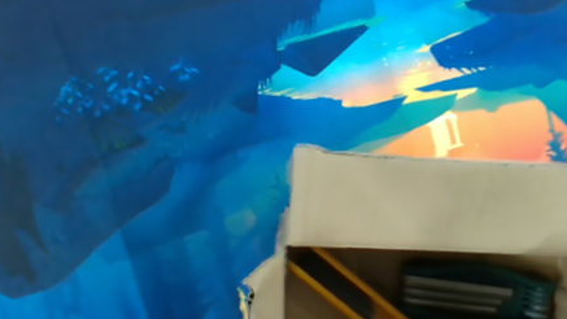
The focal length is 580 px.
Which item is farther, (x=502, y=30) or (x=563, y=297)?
(x=502, y=30)

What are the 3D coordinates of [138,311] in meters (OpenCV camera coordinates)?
(-0.107, 0.112, 0.436)

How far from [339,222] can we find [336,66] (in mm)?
181

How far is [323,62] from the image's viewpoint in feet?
1.428

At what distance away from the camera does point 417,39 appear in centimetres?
43.5

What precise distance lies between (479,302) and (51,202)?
1.041 feet

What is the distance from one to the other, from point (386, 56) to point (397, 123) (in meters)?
0.051

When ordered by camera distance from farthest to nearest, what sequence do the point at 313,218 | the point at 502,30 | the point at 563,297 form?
1. the point at 502,30
2. the point at 563,297
3. the point at 313,218

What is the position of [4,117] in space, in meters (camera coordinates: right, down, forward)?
(-0.199, -0.030, 0.436)

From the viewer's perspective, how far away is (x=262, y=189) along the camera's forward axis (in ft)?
1.429

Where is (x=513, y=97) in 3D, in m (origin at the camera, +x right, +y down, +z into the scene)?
(0.173, -0.047, 0.436)

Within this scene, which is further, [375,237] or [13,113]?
[13,113]

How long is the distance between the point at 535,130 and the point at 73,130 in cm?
34.2

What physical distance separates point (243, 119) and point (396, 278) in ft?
0.535

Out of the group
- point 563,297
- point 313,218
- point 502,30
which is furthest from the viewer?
point 502,30

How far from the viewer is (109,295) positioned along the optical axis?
17.18 inches

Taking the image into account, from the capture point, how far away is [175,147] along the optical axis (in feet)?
1.428

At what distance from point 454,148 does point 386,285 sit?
0.116m

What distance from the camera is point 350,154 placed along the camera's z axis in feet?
0.890

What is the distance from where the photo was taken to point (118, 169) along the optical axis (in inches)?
17.15

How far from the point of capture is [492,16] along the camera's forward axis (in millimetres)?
435

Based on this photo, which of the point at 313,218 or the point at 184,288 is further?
the point at 184,288

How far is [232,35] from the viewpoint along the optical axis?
1.428 ft
